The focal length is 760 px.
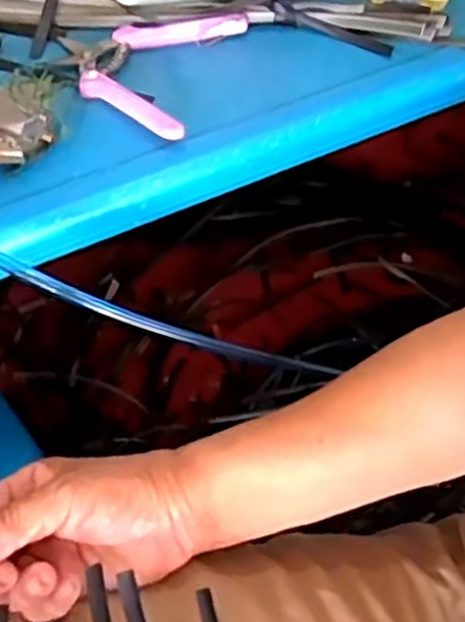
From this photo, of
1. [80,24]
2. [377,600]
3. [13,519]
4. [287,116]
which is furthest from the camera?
[80,24]

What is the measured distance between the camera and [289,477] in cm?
42.1

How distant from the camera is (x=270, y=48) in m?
0.56

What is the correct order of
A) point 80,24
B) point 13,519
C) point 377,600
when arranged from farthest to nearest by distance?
point 80,24
point 377,600
point 13,519

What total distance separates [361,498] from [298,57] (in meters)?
0.32

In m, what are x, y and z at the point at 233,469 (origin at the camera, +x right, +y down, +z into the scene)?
(0.001, 0.084, 0.416)

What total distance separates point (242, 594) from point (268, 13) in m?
0.41

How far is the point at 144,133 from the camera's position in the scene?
0.51m

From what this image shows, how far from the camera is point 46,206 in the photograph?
485mm

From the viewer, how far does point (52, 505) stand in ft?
1.31

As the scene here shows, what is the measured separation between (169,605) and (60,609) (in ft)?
0.19

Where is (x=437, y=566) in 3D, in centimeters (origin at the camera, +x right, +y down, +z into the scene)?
(12.2, 15.1, 45.7)

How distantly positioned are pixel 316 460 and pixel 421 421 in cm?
6.1

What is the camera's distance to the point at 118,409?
0.98 meters

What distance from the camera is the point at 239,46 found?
564 millimetres

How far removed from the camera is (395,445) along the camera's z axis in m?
0.42

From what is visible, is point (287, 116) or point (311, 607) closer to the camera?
point (311, 607)

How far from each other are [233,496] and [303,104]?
271mm

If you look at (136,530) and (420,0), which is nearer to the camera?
(136,530)

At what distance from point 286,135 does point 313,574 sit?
0.28m

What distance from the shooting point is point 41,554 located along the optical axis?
16.72 inches

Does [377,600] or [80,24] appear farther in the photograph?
[80,24]

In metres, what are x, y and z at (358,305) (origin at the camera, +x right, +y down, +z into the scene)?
(0.165, -0.007, 0.987)
